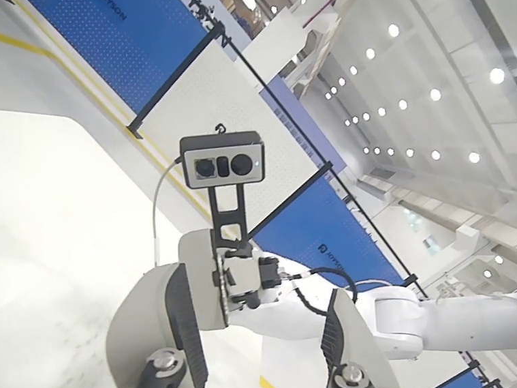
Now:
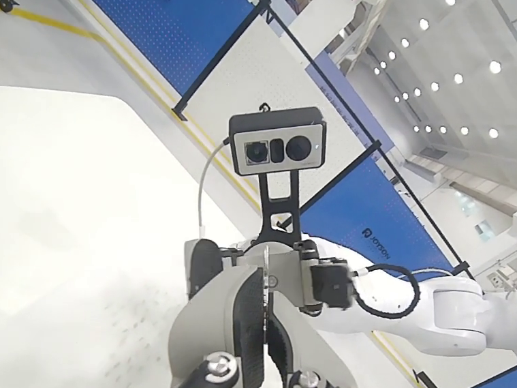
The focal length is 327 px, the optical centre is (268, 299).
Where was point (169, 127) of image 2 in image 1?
[123, 145]
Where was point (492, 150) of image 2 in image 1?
[435, 170]
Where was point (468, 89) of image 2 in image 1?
[412, 114]
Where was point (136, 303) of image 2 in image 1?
[90, 319]
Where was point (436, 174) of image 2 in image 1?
[386, 192]
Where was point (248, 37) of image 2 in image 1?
[203, 60]
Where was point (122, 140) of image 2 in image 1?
[75, 159]
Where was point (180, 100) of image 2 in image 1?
[134, 118]
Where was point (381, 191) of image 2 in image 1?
[334, 209]
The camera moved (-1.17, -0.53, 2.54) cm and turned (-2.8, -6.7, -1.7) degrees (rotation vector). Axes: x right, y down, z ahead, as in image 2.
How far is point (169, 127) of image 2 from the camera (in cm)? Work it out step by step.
Match in image 1: (123, 145)
Lens distortion: small
Corrected for the turn = (123, 145) rotated by (2.8, 6.7, 1.7) degrees = (168, 129)
Parallax in y = 129 - 127 = 2 px, too small to triangulate
Depth ~ 253.4 cm
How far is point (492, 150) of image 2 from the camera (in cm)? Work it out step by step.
Match in image 1: (435, 170)
Lens distortion: too large to triangulate
Depth ~ 641.9 cm
